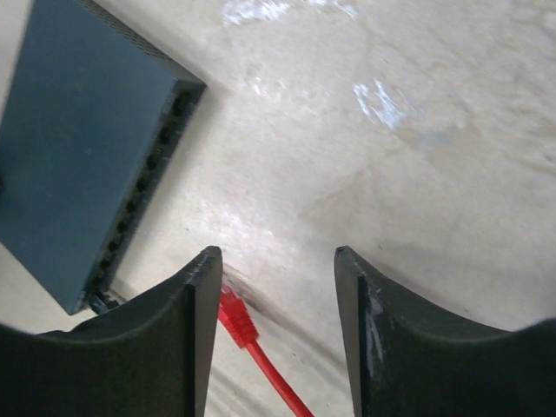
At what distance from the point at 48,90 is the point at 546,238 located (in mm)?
244

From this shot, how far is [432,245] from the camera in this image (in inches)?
6.27

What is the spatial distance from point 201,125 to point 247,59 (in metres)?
0.040

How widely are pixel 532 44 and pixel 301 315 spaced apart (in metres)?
0.150

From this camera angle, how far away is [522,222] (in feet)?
0.473

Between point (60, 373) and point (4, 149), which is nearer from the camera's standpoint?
point (60, 373)

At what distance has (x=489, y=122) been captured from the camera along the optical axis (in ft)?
0.470

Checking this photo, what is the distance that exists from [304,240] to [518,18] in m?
0.122

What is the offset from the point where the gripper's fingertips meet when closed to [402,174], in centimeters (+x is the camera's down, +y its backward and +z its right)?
(-4.3, -1.2, 5.3)

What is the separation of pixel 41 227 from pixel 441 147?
221 mm

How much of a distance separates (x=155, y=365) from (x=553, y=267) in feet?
0.488

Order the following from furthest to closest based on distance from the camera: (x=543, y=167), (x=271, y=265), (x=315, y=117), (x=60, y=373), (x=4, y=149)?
1. (x=4, y=149)
2. (x=271, y=265)
3. (x=315, y=117)
4. (x=543, y=167)
5. (x=60, y=373)

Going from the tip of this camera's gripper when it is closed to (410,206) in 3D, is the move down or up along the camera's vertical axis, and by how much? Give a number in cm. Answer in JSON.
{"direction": "up", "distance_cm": 2.9}

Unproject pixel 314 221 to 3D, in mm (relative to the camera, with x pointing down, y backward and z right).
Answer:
(6, -179, 17)

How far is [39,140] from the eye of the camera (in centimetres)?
21.1

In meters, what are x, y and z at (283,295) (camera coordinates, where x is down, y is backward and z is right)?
(0.045, -0.193, 0.003)

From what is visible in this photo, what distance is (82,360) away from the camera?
0.147ft

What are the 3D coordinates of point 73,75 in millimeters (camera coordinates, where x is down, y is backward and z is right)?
(-68, -192, -104)

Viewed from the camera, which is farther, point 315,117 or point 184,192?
point 184,192

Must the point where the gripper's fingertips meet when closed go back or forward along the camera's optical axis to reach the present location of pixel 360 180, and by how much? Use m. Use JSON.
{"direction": "forward", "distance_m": 0.019}

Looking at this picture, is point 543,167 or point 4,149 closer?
point 543,167

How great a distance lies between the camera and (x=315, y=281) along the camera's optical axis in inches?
7.24

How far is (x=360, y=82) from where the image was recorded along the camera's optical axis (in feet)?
0.525

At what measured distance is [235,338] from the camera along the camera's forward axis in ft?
0.605

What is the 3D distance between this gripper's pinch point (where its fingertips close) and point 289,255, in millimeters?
40

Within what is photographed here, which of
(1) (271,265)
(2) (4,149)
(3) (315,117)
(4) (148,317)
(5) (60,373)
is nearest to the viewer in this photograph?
(5) (60,373)

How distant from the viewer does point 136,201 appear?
8.21 inches
